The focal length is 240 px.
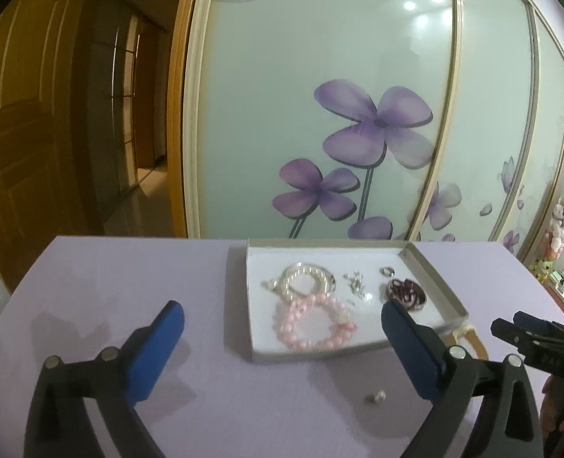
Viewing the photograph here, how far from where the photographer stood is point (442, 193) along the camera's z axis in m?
0.843

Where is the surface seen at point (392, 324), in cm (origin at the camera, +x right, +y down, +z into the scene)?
(5.1, 4.4, 9.6)

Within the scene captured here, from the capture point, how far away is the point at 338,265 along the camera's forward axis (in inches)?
14.17

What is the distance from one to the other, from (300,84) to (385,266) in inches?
19.61

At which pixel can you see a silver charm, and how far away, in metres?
(355,283), 0.327 metres

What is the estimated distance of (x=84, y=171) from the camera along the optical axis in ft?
4.050

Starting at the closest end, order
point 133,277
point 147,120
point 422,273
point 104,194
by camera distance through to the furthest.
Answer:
point 133,277 → point 422,273 → point 104,194 → point 147,120

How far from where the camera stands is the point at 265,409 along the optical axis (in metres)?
0.167

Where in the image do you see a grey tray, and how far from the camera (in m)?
[266,320], 0.257 m

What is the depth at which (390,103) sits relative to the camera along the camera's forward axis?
604 millimetres

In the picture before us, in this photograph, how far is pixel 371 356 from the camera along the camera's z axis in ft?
0.736

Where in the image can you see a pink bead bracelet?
(312,330)

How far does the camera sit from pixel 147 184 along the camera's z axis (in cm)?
248.8

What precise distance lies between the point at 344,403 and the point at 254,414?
85 millimetres

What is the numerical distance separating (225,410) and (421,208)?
901 mm

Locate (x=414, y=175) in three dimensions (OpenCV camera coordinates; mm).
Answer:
(469, -193, 745)

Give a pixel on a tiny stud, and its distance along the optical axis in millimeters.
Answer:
[375,398], 176 millimeters

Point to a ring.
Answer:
[387, 271]

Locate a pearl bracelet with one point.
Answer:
[304, 281]

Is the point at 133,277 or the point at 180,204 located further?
the point at 180,204

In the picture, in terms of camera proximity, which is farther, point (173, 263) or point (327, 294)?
point (173, 263)

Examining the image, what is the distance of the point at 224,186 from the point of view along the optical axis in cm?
67.9

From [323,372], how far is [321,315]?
7.6 cm
